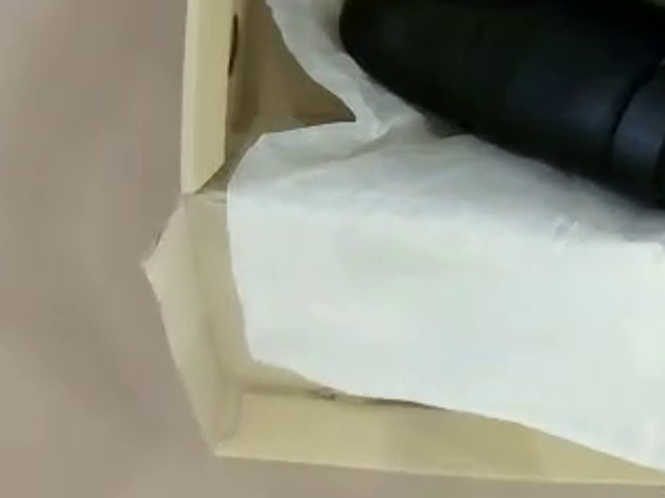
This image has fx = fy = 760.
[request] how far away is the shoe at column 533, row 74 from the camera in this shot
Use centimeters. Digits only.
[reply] 28
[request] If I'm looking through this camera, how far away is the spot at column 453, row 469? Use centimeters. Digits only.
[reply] 45
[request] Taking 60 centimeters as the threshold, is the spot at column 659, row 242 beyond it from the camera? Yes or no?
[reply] No.
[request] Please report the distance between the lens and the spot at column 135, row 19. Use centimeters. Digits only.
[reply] 38
